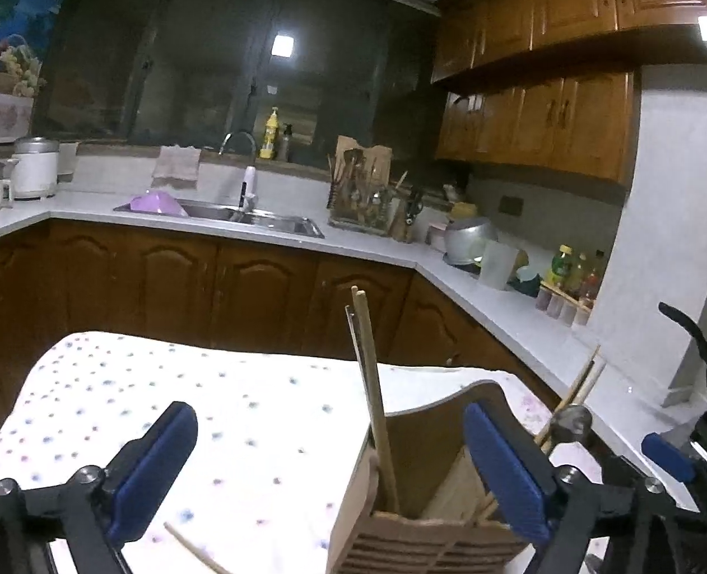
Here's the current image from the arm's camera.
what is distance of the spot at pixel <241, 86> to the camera 155.0 cm
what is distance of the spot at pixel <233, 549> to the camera 21.0 cm
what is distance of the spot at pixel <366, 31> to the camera 159.0 cm
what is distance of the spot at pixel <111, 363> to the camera 37.7 cm
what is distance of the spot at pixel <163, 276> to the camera 109.7 cm
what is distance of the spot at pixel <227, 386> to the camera 41.4 cm
